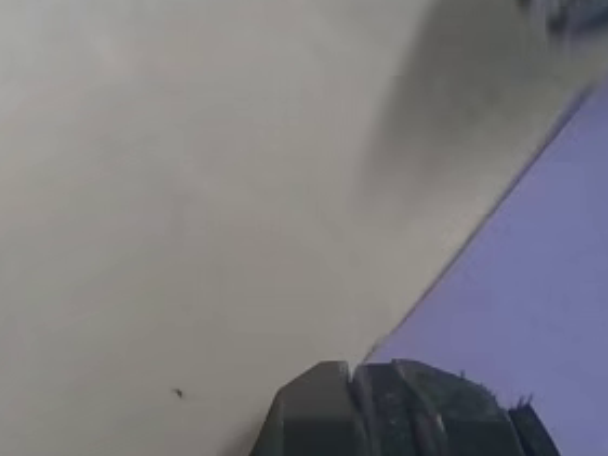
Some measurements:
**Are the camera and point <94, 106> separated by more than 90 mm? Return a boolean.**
True

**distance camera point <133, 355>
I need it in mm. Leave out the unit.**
103

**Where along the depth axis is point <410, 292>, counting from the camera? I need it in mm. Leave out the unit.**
114

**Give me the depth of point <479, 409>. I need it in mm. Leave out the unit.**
74

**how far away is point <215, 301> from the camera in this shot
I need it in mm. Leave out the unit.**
110

